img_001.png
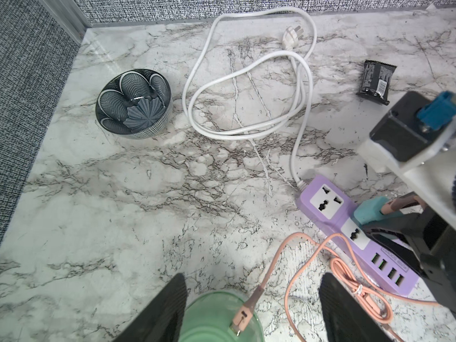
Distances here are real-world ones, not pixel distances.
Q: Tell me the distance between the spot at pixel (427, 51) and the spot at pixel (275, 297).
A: 49.6cm
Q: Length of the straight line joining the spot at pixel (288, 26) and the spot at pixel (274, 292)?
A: 46.4cm
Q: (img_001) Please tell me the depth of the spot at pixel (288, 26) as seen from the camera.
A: 39.6cm
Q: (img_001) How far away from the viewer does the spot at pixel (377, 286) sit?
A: 21.8cm
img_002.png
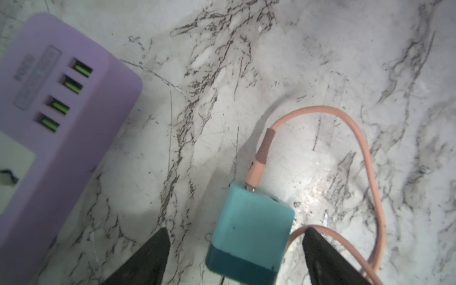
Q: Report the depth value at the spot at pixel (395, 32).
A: 12.0cm
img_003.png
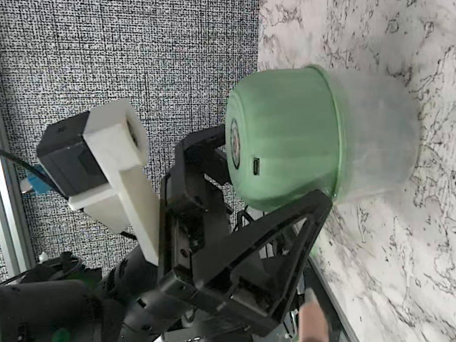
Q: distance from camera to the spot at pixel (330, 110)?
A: 23.2cm
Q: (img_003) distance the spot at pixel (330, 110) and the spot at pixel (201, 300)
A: 12.5cm
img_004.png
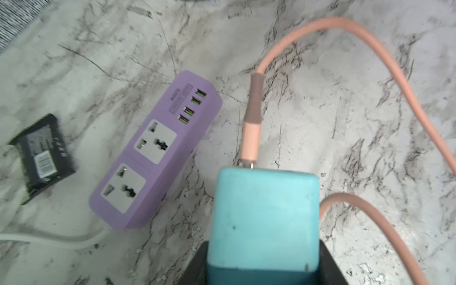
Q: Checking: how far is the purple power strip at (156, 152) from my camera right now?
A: 21.4cm
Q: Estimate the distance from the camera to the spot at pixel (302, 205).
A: 7.4cm
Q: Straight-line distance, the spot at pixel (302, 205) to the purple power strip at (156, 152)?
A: 16.9cm
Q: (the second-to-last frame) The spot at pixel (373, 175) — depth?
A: 24.4cm
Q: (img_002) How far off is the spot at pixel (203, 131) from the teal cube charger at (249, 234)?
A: 6.6cm
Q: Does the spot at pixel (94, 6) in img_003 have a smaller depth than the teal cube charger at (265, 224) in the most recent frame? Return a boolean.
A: false
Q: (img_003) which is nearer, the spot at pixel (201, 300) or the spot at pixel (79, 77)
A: the spot at pixel (201, 300)
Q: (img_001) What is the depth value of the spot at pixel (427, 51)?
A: 32.8cm
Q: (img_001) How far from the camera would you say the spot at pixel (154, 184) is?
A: 31.4cm
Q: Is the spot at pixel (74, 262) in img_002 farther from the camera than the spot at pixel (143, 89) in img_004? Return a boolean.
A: false
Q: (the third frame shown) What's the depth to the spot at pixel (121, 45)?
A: 65.6cm
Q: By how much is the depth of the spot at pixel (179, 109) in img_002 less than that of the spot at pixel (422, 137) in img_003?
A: 12.8cm
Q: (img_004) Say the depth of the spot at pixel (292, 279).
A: 7.2cm
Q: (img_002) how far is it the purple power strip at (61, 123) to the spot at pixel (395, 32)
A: 22.2cm
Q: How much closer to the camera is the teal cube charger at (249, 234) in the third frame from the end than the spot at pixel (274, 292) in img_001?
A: 15.2cm
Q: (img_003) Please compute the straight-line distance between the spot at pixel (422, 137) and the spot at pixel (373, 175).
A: 4.1cm
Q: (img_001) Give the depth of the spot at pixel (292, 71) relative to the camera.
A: 35.4cm
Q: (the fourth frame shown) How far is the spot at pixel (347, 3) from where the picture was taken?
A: 24.1cm
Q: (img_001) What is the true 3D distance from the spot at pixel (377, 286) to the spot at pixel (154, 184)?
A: 33.5cm
